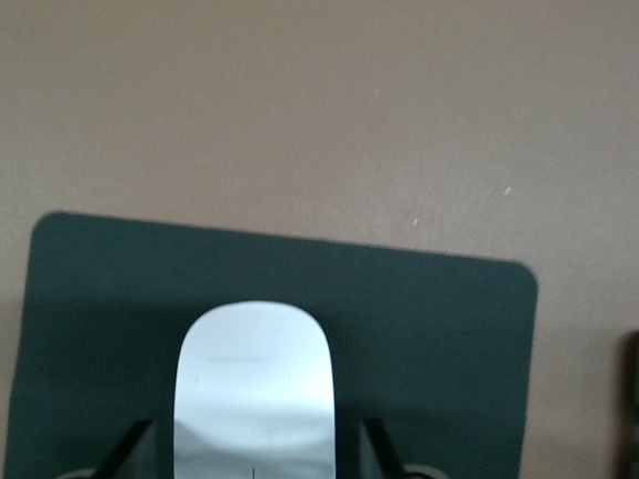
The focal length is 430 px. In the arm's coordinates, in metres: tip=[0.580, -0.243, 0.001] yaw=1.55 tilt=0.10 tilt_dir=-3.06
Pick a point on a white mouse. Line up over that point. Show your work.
White mouse: at (252, 401)
Spot straight below the gripper: (259, 434)
Offset right in the picture ~ -0.001 m
Offset up in the picture ~ 0.017 m
Picture right, in the arm's axes = (cos(yaw), sin(yaw)) = (cos(1.55), sin(1.55)) = (0.021, 1.000)
Picture up, in the arm's axes = (-sin(yaw), cos(yaw)) = (-1.000, 0.021)
Move = offset right * picture right + offset up * picture up = -0.001 * (0.021, 1.000) + 0.017 * (-1.000, 0.021) = (-0.017, -0.001) m
New position = tip + move = (0.580, -0.243) + (-0.017, -0.001) = (0.563, -0.244) m
Distance to move = sqrt((-0.017)**2 + (-0.001)**2) = 0.017 m
Lined up before the move (within 0.02 m)? 0.017 < 0.02, so yes
